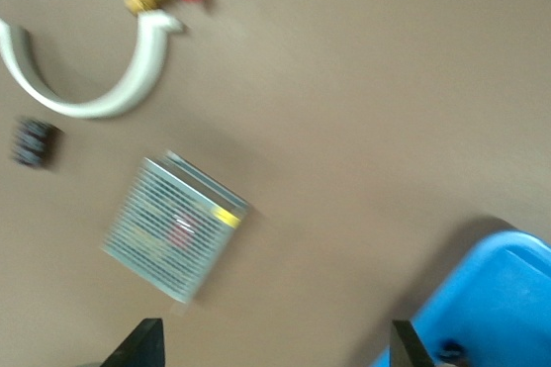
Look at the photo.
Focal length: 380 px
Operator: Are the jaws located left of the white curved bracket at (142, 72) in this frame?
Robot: no
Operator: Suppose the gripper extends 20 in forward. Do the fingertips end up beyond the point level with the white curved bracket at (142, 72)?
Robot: yes
